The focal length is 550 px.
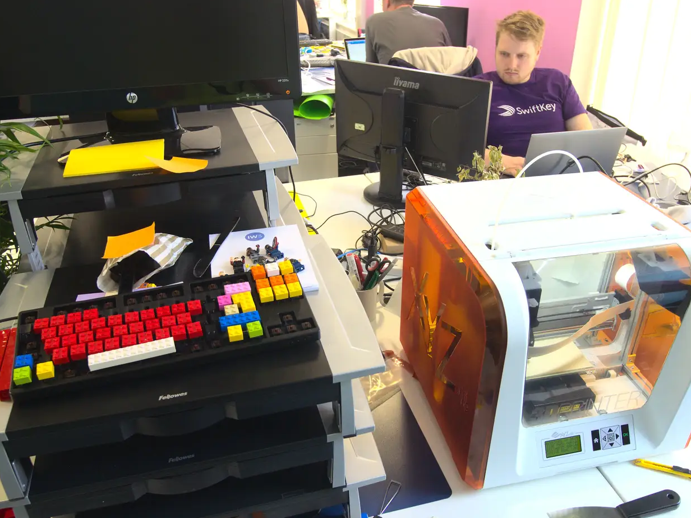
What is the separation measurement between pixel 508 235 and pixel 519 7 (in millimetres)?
2981

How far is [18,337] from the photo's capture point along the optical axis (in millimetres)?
705

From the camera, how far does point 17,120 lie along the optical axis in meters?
1.00

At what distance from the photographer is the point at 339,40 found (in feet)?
17.2

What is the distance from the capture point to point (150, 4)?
94 centimetres

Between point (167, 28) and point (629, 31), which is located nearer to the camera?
point (167, 28)

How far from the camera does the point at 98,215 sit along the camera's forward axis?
1208 millimetres

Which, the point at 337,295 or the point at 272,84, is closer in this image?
the point at 337,295

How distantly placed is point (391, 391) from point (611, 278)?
48 cm

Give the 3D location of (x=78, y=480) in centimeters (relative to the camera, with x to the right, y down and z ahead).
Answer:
(-33, 28, 68)

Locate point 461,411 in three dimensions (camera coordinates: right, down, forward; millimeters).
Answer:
(196, 257, 920)

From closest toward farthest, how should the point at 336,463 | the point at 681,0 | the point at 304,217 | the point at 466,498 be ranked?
the point at 336,463
the point at 466,498
the point at 304,217
the point at 681,0

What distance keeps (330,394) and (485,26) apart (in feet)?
12.0

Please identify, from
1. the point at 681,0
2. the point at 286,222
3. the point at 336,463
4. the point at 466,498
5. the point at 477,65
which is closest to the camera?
the point at 336,463

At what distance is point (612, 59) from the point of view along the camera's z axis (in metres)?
2.72

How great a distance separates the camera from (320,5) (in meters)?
6.24

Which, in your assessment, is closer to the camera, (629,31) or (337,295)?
(337,295)

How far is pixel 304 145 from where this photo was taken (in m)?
3.18

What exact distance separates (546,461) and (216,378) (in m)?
0.58

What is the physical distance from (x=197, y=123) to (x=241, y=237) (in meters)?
0.31

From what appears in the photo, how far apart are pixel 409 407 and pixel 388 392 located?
0.06 metres

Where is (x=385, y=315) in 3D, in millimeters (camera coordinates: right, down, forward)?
(97, 138, 1340)

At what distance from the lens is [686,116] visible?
2315 mm
